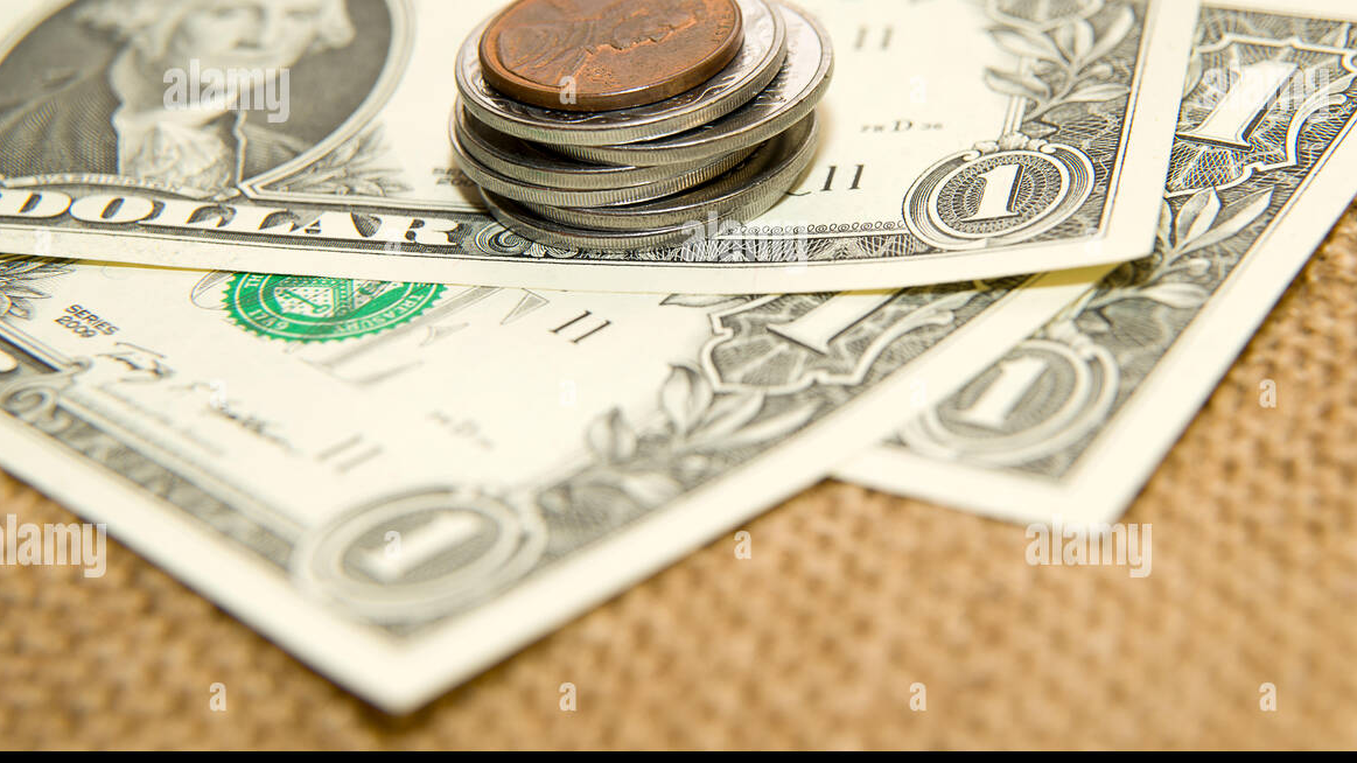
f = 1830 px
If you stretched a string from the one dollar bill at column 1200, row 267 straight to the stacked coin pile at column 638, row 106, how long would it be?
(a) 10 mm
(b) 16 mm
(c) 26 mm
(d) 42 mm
d
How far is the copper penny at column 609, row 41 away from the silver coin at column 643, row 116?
9 mm
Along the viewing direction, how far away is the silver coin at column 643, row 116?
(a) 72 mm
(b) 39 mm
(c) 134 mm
c
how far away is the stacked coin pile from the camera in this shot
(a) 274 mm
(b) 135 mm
b
